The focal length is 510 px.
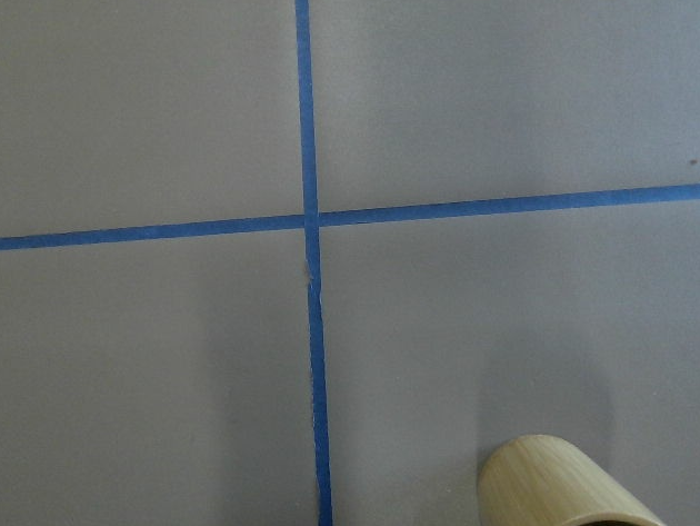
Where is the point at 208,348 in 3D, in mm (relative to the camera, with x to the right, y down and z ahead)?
(-101, 61, 367)

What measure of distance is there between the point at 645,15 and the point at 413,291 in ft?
0.823

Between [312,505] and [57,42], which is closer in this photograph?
[312,505]

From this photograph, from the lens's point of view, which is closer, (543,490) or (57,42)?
(543,490)

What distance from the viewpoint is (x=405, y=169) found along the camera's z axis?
0.363 metres

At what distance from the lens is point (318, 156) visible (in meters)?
0.370

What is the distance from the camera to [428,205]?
35.9 centimetres

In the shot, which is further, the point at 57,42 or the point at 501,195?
the point at 57,42

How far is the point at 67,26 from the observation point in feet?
1.307

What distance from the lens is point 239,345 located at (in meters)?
0.365

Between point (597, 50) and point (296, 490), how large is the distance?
36.9 centimetres

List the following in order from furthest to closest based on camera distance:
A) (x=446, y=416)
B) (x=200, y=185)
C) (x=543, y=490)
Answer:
(x=200, y=185), (x=446, y=416), (x=543, y=490)

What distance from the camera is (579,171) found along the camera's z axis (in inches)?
13.80

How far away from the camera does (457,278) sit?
0.354 metres

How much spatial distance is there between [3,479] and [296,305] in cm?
25.1

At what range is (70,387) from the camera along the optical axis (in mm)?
375

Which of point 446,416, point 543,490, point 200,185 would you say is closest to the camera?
point 543,490

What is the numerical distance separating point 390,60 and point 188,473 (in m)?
0.327

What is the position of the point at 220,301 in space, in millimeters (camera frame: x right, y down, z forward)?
(-93, 28, 369)

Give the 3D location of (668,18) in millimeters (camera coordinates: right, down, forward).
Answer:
(220, -169, 352)

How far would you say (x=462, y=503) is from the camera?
1.123 ft

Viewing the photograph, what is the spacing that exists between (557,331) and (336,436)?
16.6 cm

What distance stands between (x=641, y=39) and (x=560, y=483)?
29.7 cm
